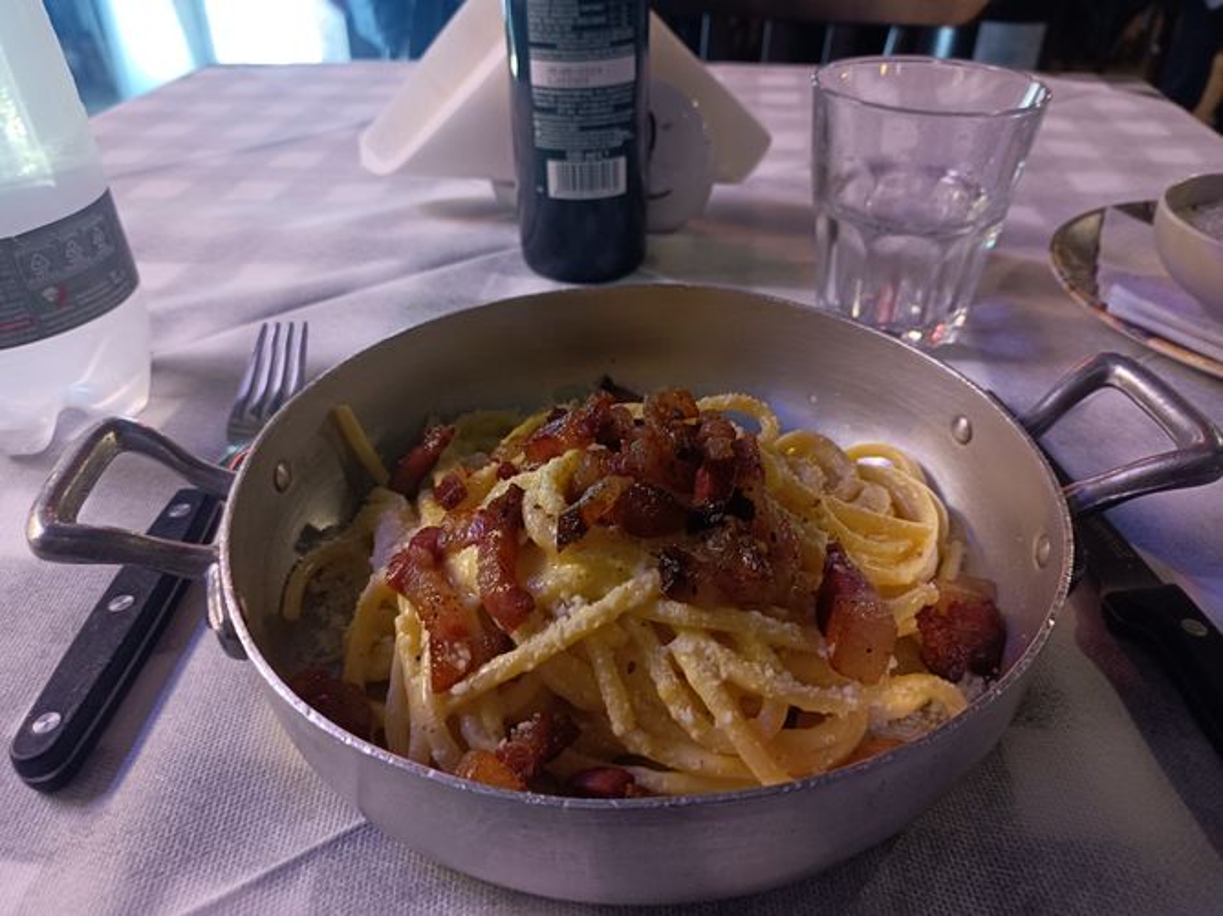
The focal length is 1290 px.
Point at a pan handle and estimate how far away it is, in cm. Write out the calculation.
Location: (116, 541)
Opposite edges: (30, 510), (227, 493)
Size in pixels = sqrt((227 - 30)**2 + (510 - 493)**2) = 198 px
Actual size ~ 4.2 cm
Distance = focal length * actual size / size in pixels = 1290 * 4.2 / 198 = 27.4 cm
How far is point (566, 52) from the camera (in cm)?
39.8
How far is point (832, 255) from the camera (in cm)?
45.3
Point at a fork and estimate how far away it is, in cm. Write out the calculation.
Location: (145, 590)
Opposite edges: (32, 785), (303, 323)
Size in pixels = sqrt((303 - 32)**2 + (785 - 323)**2) = 536 px
Actual size ~ 12.6 cm
Distance = focal length * actual size / size in pixels = 1290 * 12.6 / 536 = 30.3 cm
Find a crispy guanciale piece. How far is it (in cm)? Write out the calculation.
Location: (442, 612)
Opposite edges: (409, 541), (471, 671)
Size in pixels = sqrt((471 - 409)**2 + (671 - 541)**2) = 144 px
Actual size ~ 3.2 cm
Distance = focal length * actual size / size in pixels = 1290 * 3.2 / 144 = 28.7 cm
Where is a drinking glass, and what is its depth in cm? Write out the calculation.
Location: (914, 185)
Opposite edges: (881, 328), (943, 61)
Size in pixels = sqrt((943 - 881)**2 + (328 - 61)**2) = 274 px
Actual size ~ 9.4 cm
Distance = focal length * actual size / size in pixels = 1290 * 9.4 / 274 = 44.3 cm
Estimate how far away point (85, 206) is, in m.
0.360
